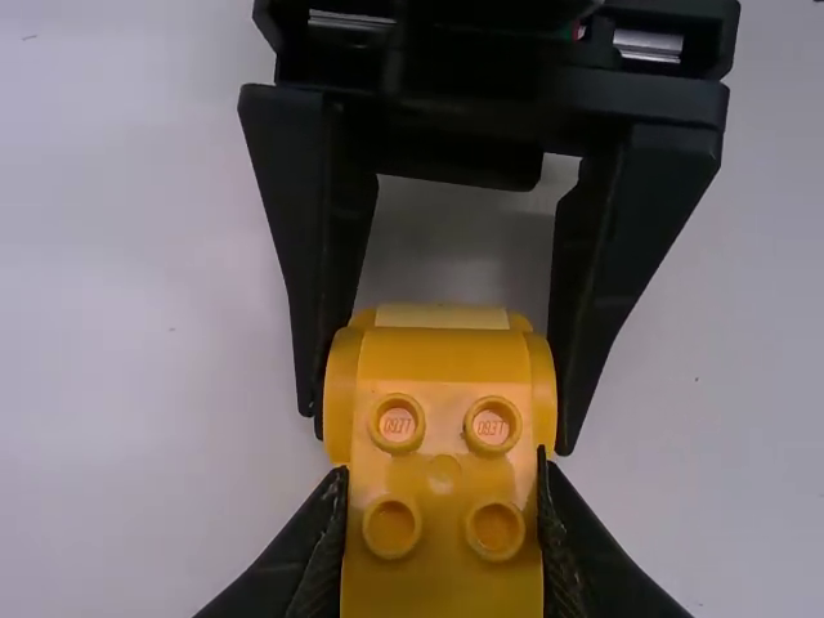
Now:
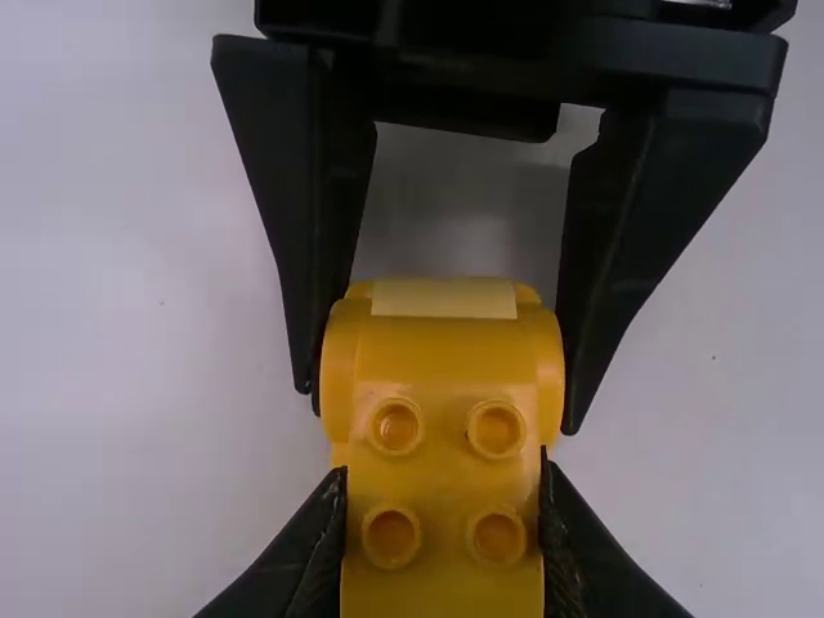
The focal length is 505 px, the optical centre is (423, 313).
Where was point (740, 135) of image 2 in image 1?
[697, 164]
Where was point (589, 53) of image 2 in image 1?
[568, 95]
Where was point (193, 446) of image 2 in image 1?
[194, 470]
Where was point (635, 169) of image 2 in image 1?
[612, 193]
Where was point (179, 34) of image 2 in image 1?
[206, 101]
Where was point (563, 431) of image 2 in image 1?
[557, 451]
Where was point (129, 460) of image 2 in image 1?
[128, 484]
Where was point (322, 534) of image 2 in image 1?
on the gripper
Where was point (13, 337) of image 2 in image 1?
[25, 364]
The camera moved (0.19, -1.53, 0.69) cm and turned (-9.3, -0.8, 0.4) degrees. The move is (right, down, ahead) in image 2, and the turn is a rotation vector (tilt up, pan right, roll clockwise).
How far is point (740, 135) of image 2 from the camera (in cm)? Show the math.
Same point in image 1: (697, 164)
Lens distortion: small
Without the rotation = (697, 164) rotated by (9.3, 0.8, -0.4) degrees = (723, 66)
Disparity in y = 66 - 135 = -69 px
Pixels from centre = 66 - 313 = -247 px
Depth = (focal length * move down - pixels from centre * move ahead) / disparity = (505 * (-1.53) - (-247) * 0.69) / (-69) = (-772.65 - (-170.43)) / (-69) = -602.22 / (-69) = 8.7 cm
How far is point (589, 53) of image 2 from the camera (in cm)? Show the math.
Same point in image 1: (568, 95)
Lens distortion: small
Without the rotation = (568, 95) rotated by (9.3, 0.8, -0.4) degrees = (587, -13)
Disparity in y = -13 - 53 = -66 px
Pixels from centre = -13 - 313 = -326 px
Depth = (focal length * move down - pixels from centre * move ahead) / disparity = (505 * (-1.53) - (-326) * 0.69) / (-66) = (-772.65 - (-224.94)) / (-66) = -547.71 / (-66) = 8.3 cm
